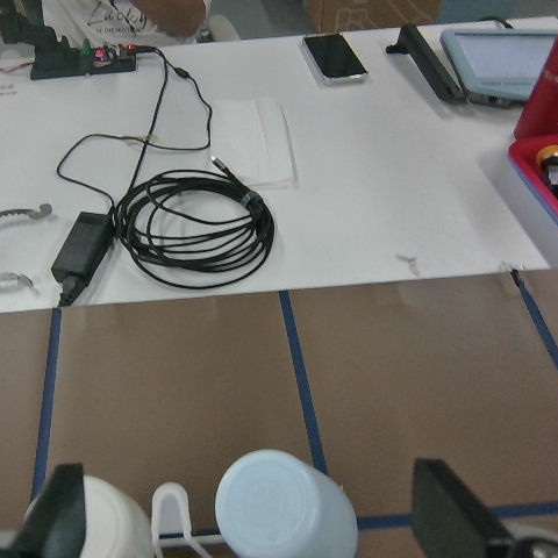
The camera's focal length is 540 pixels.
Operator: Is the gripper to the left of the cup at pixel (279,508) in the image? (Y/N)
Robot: Y
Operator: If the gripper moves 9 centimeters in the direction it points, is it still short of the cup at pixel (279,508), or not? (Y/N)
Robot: Y
